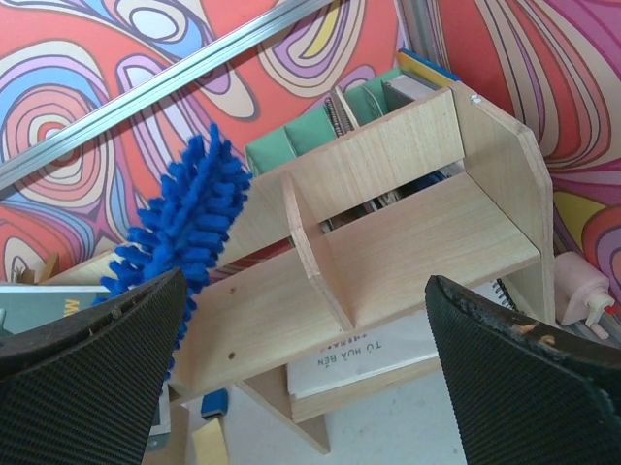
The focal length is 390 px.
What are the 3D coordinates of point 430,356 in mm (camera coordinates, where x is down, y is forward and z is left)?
(137, 435, -137)

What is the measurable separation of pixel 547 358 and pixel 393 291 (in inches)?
12.06

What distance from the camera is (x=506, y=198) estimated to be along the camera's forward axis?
0.363 meters

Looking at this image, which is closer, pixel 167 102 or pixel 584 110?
pixel 584 110

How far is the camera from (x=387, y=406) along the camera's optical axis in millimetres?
552

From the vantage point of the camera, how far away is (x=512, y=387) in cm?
8.6

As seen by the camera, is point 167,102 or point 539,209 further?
point 167,102

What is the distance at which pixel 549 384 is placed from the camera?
0.239ft

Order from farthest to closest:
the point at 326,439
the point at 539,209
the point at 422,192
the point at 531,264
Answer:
the point at 326,439, the point at 422,192, the point at 531,264, the point at 539,209

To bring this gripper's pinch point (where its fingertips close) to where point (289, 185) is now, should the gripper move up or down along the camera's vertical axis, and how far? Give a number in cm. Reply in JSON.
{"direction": "up", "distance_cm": 6.8}

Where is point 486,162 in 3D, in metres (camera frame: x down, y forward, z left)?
(-0.073, 0.373, -0.173)

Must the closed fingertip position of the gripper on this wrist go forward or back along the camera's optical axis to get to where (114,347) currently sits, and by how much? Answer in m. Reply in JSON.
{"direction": "back", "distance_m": 0.053}

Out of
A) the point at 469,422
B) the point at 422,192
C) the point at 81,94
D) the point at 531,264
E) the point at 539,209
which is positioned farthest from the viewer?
the point at 81,94

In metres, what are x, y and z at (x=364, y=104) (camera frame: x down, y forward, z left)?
(-0.240, 0.691, -0.099)

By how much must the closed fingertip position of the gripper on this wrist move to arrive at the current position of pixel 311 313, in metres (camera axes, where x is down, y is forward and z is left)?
(0.062, 0.250, -0.004)

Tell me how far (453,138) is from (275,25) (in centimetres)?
33.9

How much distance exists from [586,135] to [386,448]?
0.449 meters

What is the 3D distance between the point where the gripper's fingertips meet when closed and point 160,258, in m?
0.129

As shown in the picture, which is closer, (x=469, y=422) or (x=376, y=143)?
(x=469, y=422)

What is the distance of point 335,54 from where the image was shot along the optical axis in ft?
2.149

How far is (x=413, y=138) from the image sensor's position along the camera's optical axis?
0.399 meters

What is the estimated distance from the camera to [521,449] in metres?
0.083

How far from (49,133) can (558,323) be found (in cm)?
84.6

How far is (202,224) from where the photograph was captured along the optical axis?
0.261 meters

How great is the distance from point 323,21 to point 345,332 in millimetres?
506

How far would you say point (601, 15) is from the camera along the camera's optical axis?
1.039 ft

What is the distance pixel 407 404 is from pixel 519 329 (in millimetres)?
511
